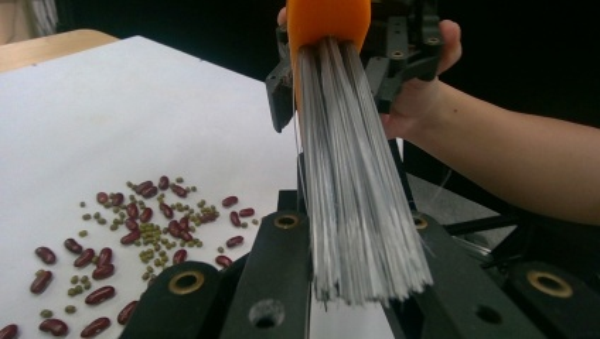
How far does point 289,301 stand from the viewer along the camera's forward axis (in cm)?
5.4

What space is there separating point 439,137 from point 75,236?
0.996 feet

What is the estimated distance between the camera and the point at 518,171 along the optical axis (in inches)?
10.72

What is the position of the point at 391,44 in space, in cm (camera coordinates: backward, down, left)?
(-14.8, -6.1, -4.4)

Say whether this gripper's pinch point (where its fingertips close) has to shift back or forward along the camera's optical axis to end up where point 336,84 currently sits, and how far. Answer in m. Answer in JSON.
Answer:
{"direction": "back", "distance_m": 0.028}

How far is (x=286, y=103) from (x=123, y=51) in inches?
17.89

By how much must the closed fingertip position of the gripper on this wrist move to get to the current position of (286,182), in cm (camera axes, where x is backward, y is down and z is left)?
(-23.1, 1.3, 2.5)

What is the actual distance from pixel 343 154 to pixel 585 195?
1.043 ft

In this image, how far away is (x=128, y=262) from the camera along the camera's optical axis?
0.737ft

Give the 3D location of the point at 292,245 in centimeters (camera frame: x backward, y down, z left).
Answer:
(-6.9, 1.7, 0.2)

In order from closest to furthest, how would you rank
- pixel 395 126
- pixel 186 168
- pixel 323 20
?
pixel 323 20 → pixel 395 126 → pixel 186 168

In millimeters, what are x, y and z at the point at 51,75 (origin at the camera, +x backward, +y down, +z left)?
(-385, -119, 314)

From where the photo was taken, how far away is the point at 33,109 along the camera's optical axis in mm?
326

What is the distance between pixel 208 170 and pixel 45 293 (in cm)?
16.6

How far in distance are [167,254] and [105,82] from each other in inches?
11.47

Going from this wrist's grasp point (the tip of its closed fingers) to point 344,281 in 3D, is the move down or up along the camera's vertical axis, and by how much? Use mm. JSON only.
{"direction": "down", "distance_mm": 19}

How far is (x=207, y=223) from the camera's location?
271 mm

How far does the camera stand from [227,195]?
0.303 metres

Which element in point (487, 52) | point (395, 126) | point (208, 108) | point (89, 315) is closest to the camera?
point (89, 315)

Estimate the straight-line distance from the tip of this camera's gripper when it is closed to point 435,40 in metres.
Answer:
0.093

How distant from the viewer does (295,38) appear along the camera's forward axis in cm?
9.2

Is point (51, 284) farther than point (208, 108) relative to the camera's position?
No

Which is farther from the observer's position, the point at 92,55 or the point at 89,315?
the point at 92,55

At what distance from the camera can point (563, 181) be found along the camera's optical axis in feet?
0.884

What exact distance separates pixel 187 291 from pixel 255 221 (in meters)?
0.228

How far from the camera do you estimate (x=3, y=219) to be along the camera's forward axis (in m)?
0.225

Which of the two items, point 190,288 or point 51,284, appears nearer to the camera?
point 190,288
